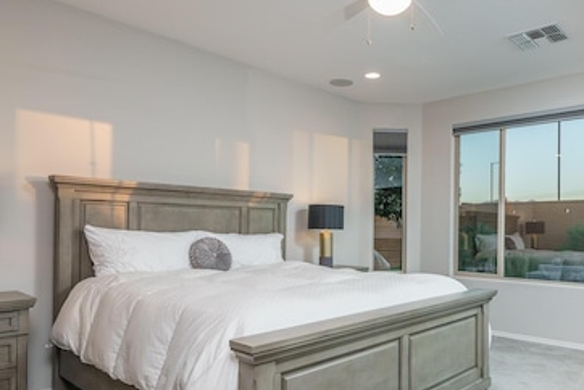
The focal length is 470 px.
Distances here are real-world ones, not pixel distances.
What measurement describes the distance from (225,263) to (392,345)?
1.74m

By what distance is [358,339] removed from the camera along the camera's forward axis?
2.24 m

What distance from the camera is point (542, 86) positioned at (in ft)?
15.8

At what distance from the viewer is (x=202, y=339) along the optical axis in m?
2.01

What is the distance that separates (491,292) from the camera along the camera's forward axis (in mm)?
3199

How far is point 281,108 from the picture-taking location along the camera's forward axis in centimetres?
516

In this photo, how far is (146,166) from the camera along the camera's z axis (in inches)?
163

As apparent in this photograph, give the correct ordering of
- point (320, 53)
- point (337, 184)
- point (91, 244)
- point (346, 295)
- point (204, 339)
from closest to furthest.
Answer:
point (204, 339), point (346, 295), point (91, 244), point (320, 53), point (337, 184)

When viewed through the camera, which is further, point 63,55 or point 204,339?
point 63,55

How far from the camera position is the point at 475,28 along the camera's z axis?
3622mm

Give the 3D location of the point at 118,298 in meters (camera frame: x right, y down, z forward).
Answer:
(-0.97, 0.60, 2.80)

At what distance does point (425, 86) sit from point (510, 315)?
2.77m

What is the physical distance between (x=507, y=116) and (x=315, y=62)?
2.30 meters

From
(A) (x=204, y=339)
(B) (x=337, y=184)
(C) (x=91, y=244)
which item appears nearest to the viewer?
(A) (x=204, y=339)

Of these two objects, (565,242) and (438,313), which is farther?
(565,242)

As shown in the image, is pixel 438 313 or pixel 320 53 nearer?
pixel 438 313

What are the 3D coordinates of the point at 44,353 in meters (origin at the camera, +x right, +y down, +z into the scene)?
(-1.74, 1.15, 3.57)

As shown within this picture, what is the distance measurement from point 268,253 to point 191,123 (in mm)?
1377

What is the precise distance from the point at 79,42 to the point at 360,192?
3.37 m

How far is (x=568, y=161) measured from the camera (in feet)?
15.4

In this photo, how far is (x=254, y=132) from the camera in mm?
4902

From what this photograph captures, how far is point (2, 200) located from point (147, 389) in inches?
76.9

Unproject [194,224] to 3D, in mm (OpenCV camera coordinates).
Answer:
(-823, 269, 4222)
